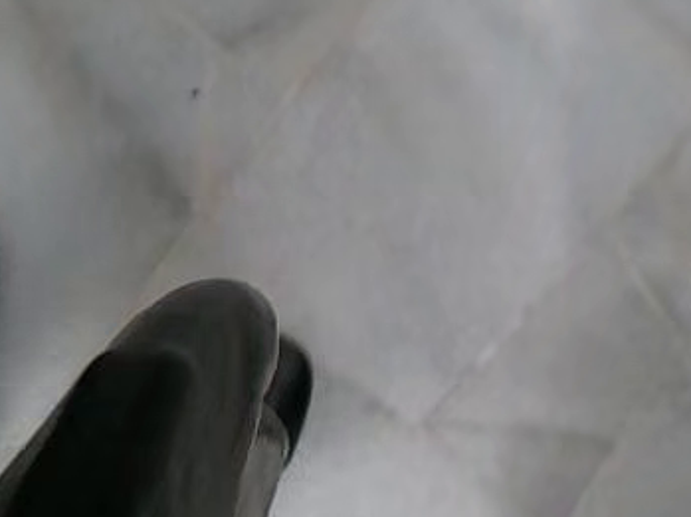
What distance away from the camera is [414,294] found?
2.037 ft

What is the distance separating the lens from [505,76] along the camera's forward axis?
61.9cm

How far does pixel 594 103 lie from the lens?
0.61 m

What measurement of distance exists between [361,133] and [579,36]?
7.27 inches

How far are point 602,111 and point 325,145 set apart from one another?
0.22 meters

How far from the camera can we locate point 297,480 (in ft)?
2.05

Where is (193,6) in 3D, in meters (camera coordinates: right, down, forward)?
(-0.119, -0.197, 0.634)

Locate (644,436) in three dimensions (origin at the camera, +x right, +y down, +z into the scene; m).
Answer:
(0.234, 0.139, 0.610)

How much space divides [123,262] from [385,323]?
0.694ft

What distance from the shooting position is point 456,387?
2.028ft

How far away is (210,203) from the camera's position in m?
0.63

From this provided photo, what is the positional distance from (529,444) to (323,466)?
0.16 m

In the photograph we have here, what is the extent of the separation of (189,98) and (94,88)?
7.6 centimetres

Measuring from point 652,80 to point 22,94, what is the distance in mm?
493

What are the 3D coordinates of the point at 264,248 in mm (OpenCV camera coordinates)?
(-63, -8, 630)

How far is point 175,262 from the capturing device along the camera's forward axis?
63.4cm

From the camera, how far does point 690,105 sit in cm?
60.9

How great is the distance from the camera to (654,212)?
609 millimetres
